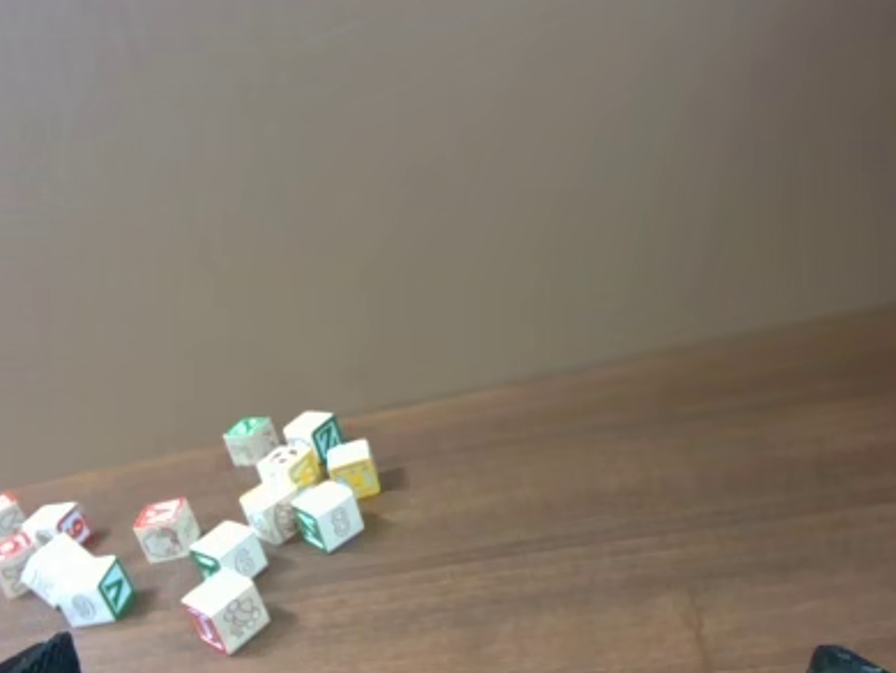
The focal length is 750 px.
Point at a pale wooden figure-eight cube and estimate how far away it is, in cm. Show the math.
Position in the image: (224, 602)
Edge pixels: (205, 580), (249, 639)
Size in pixels = √((249 − 205)² + (639 − 580)²) = 74 px
Actual size ≈ 4.0 cm
Depth = focal length × actual size ÷ size in pixels = 750 × 4.0 ÷ 74 = 40.5 cm
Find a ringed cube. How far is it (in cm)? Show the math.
Position in the image: (166, 531)
Edge pixels: (141, 542), (194, 518)
Size in pixels = √((194 − 141)² + (542 − 518)²) = 58 px
Actual size ≈ 3.7 cm
Depth = focal length × actual size ÷ size in pixels = 750 × 3.7 ÷ 58 = 47.8 cm
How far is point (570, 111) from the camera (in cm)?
54.0
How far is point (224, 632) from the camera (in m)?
0.397
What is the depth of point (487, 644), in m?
0.362
